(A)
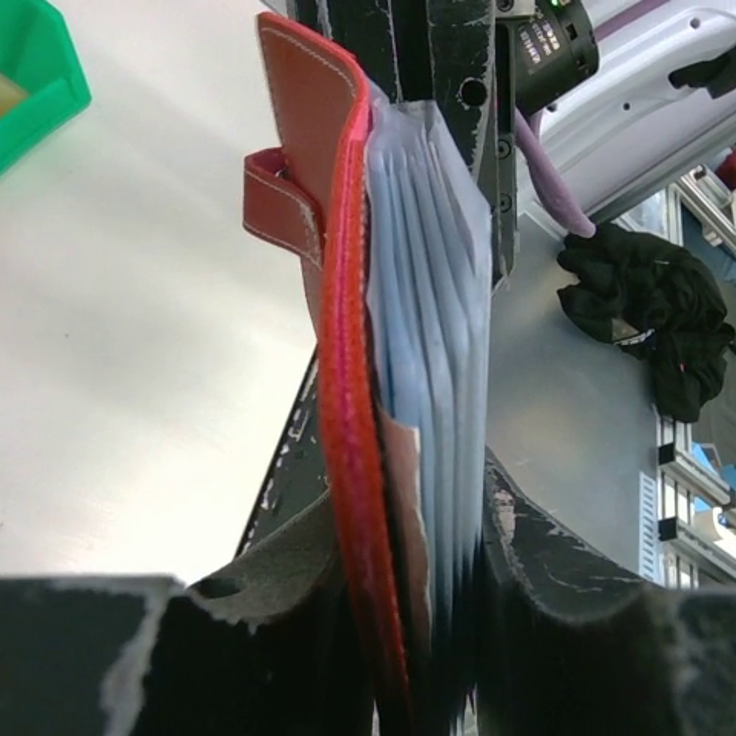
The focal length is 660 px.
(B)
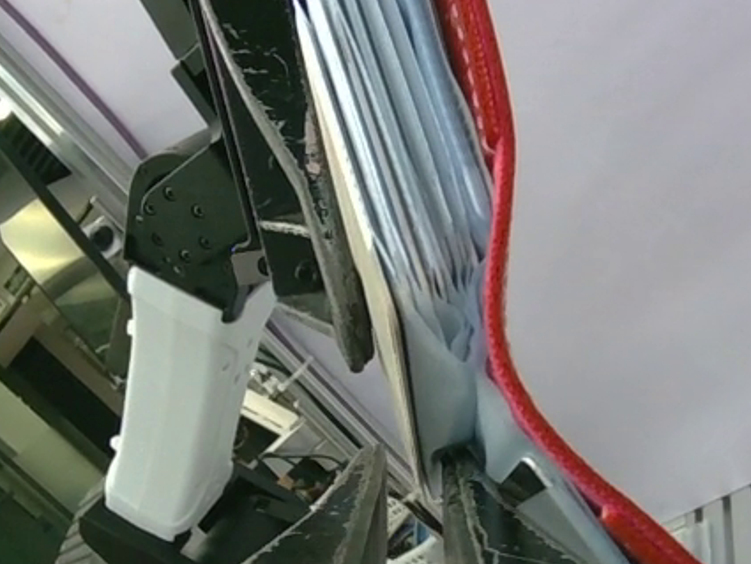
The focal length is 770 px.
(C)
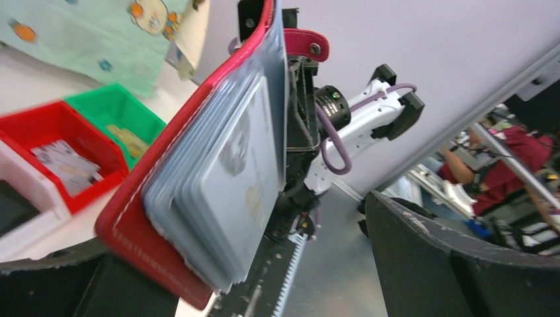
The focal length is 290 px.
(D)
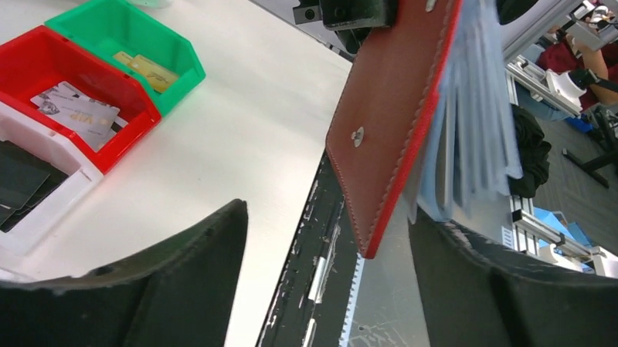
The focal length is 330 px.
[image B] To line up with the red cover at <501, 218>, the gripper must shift right.
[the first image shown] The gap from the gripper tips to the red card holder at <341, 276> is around 7.5 cm.
